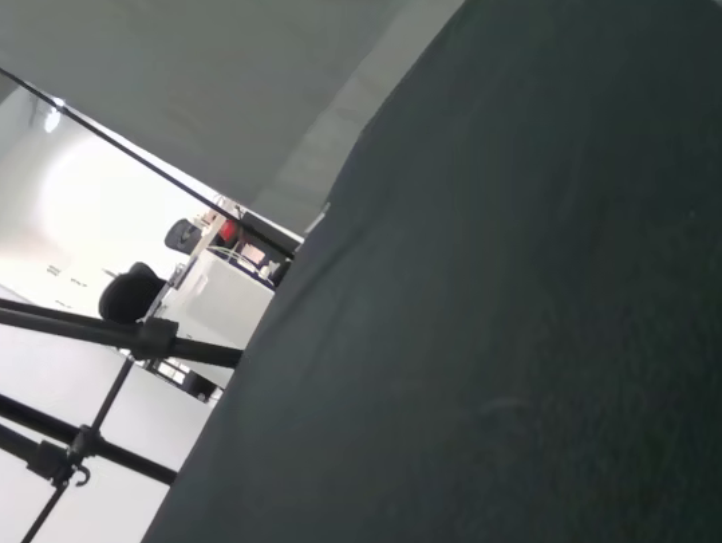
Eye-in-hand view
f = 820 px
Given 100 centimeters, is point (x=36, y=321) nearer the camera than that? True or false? True
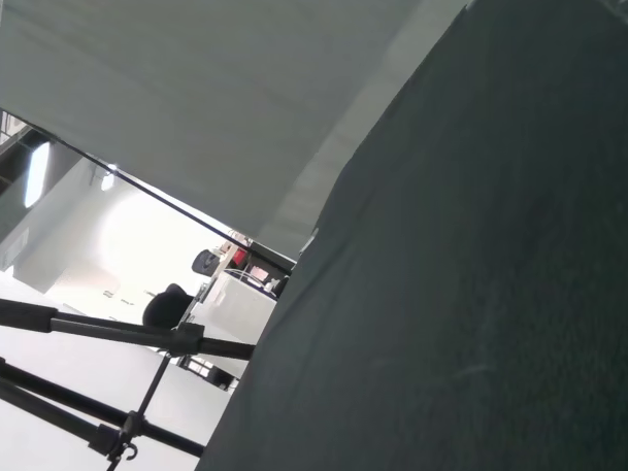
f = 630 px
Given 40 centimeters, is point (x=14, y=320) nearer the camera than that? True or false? False
